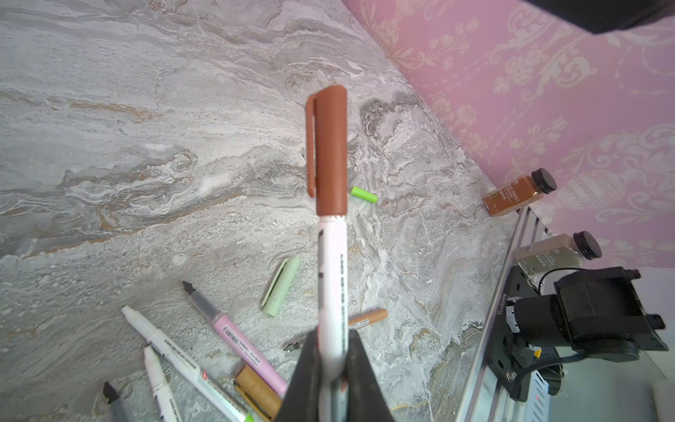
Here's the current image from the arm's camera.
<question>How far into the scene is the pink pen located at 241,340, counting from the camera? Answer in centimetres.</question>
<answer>Approximately 20.2 cm</answer>
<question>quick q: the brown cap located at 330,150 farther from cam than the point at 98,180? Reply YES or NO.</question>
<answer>NO</answer>
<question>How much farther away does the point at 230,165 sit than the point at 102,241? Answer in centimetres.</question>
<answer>Approximately 7.7 cm</answer>
